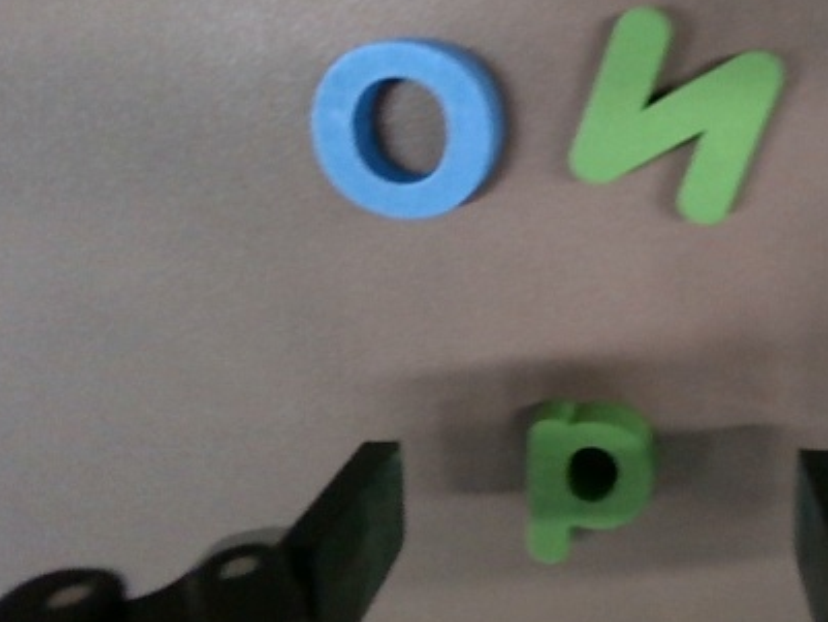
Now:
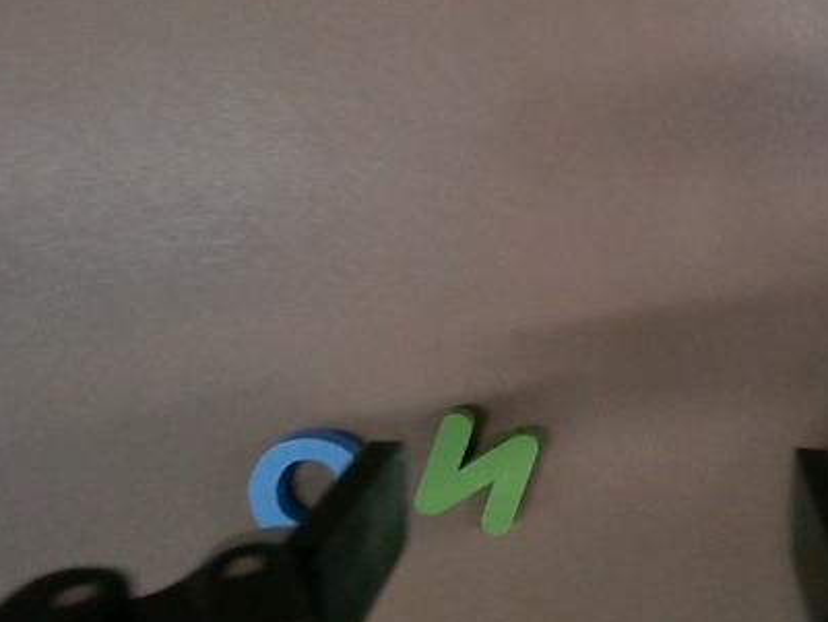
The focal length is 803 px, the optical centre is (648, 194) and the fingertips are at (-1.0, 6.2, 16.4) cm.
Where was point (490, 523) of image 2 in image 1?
[693, 204]
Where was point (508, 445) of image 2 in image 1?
[732, 67]
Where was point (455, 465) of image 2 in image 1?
[638, 100]
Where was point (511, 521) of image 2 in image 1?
[728, 203]
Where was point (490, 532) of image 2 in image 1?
[692, 219]
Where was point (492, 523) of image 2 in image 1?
[696, 205]
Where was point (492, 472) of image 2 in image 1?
[701, 114]
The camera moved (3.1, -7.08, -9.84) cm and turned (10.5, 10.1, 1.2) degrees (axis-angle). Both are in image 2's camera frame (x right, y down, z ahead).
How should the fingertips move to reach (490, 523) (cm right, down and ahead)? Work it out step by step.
In image 1: (693, 204)
Lens distortion: small
Corrected for the turn = (693, 204) rotated by (-10.5, -10.1, -1.2) degrees = (552, 355)
Shift in y = 355 - 523 = -168 px
Pixels from centre = 355 - 194 = 161 px
Depth = (focal length * move down - pixels from centre * move ahead) / shift = (803 * (-7.08) - 161 * (-9.84)) / (-168) = (-5685.24 - (-1584.24)) / (-168) = -4101 / (-168) = 24.4 cm
Right of the camera = (x - centre x) * depth / focal length = (490 - 648) * 24.4 / 803 = -4.8 cm
Down from the camera = (y - centre y) * depth / focal length = (523 - 194) * 24.4 / 803 = 10.0 cm
Offset = (right, down, depth) - fingertips = (-4.8, 10.0, 24.4) - (-1.0, 6.2, 16.4) = (-3.8, 3.8, 8.0) cm
Between the fingers? no
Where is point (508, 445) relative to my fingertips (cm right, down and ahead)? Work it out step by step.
In image 1: (732, 67)
Lens distortion: small
Corrected for the turn = (732, 67) rotated by (-10.5, -10.1, -1.2) degrees = (588, 215)
Shift in y = 215 - 445 = -230 px
Pixels from centre = 215 - 194 = 21 px
Depth = (focal length * move down - pixels from centre * move ahead) / shift = (803 * (-7.08) - 21 * (-9.84)) / (-230) = (-5685.24 - (-206.64)) / (-230) = -5478.6 / (-230) = 23.8 cm
Right of the camera = (x - centre x) * depth / focal length = (508 - 648) * 23.8 / 803 = -4.1 cm
Down from the camera = (y - centre y) * depth / focal length = (445 - 194) * 23.8 / 803 = 7.4 cm
Offset = (right, down, depth) - fingertips = (-4.1, 7.4, 23.8) - (-1.0, 6.2, 16.4) = (-3.1, 1.2, 7.4) cm
Between the fingers? no
